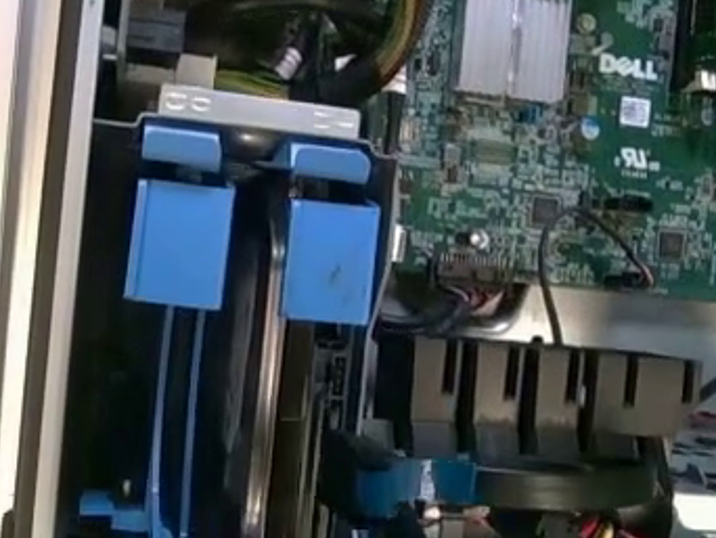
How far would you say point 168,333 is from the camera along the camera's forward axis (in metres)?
0.20

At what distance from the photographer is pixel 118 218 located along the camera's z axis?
180mm

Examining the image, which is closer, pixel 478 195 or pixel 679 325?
pixel 478 195

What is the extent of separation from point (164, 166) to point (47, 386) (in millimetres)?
56

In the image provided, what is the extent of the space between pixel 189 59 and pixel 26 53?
12.6 centimetres

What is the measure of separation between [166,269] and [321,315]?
0.04m

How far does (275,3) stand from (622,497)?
0.18 meters

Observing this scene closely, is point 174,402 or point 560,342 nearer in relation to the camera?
point 174,402

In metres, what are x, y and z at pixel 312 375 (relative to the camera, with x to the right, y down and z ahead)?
(-0.011, 0.025, 0.190)

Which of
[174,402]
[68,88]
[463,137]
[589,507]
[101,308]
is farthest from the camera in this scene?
[463,137]

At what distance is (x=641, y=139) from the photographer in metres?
0.36

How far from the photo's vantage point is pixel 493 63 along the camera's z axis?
33.3 cm

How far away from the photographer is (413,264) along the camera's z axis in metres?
0.34

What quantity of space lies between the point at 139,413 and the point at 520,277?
0.19m

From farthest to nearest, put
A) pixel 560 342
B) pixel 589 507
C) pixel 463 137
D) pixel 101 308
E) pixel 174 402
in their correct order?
1. pixel 463 137
2. pixel 560 342
3. pixel 589 507
4. pixel 174 402
5. pixel 101 308

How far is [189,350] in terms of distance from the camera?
213 mm

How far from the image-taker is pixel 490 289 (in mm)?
341

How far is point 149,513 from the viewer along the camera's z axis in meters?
0.20

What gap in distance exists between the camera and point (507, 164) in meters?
0.34

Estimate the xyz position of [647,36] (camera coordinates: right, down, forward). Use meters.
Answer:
(0.120, -0.097, 0.362)

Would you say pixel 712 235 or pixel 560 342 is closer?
pixel 560 342

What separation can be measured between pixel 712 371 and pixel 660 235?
69 mm

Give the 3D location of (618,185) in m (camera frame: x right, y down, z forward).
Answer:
(0.107, -0.035, 0.360)
